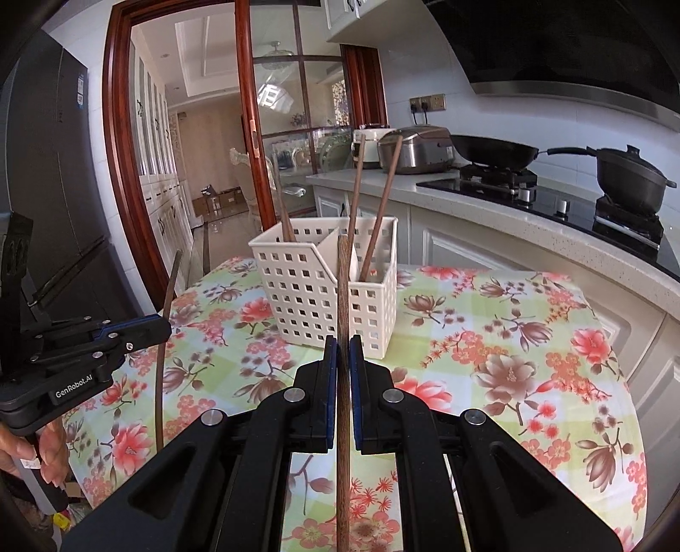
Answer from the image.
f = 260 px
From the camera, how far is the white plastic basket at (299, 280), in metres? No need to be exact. Roughly 0.28 metres
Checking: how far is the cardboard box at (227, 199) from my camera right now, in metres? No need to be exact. Roughly 5.16 metres
